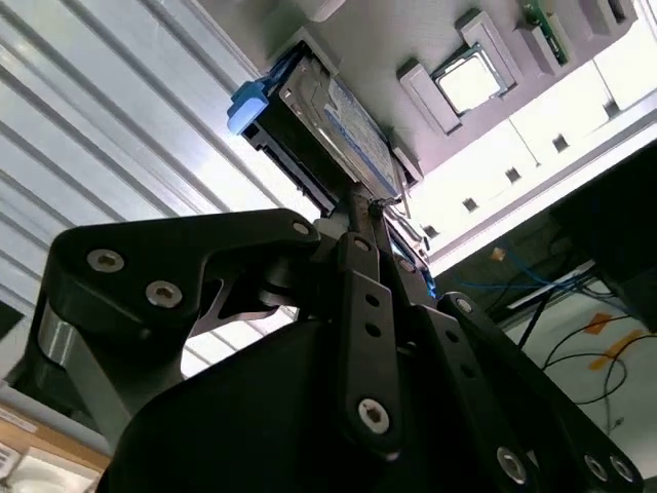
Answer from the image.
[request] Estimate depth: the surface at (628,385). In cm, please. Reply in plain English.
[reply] Somewhere near 138.1 cm.
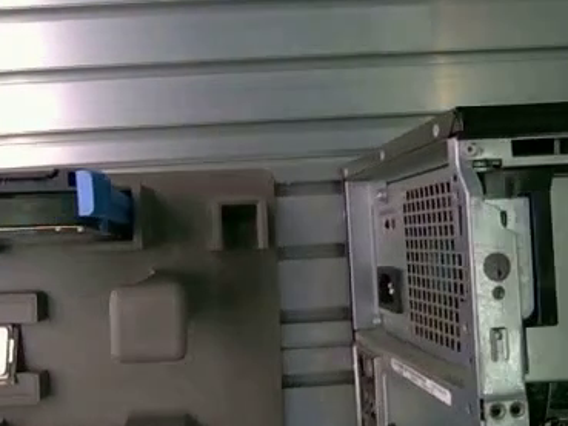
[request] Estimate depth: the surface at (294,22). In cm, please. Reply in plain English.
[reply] Somewhere near 39.0 cm.
